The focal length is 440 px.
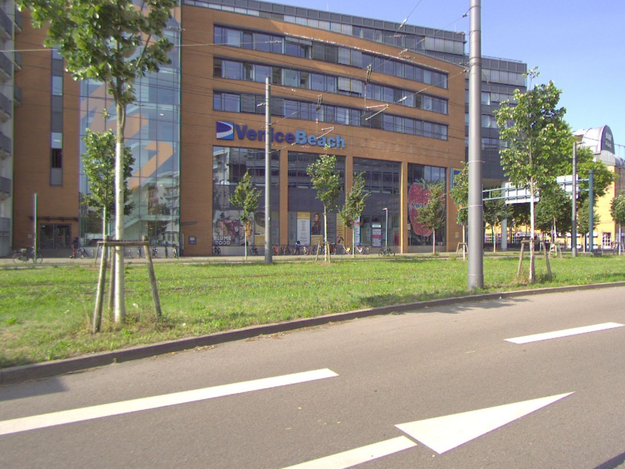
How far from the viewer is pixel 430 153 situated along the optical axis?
53.8 m

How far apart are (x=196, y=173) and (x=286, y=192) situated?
921 cm

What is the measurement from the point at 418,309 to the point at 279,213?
37.6m

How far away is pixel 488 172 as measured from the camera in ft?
203

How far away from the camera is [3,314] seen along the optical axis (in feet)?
23.7

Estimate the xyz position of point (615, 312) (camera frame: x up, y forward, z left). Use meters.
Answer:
(-1.38, 7.94, -5.59)

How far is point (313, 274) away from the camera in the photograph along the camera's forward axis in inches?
628

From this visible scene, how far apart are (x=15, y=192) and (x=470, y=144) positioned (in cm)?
4029

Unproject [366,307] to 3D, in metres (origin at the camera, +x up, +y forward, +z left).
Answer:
(-1.24, 7.75, -0.96)

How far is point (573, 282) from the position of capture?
476 inches

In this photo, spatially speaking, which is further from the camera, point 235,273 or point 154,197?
point 154,197

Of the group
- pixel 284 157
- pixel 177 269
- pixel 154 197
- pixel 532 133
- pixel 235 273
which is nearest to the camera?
pixel 532 133

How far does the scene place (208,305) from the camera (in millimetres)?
7586

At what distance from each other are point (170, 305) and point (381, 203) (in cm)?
4382

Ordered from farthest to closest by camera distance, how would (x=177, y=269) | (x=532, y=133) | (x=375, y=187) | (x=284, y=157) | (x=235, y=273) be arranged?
(x=375, y=187) → (x=284, y=157) → (x=177, y=269) → (x=235, y=273) → (x=532, y=133)

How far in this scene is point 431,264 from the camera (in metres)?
21.5

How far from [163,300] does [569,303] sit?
8.33m

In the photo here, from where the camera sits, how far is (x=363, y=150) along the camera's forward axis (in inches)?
1930

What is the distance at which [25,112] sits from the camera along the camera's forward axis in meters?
38.4

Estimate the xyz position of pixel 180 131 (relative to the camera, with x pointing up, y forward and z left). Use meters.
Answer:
(9.47, 41.99, 12.68)

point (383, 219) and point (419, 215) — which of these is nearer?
point (419, 215)

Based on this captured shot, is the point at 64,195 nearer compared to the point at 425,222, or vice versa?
the point at 64,195

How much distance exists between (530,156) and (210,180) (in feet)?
112
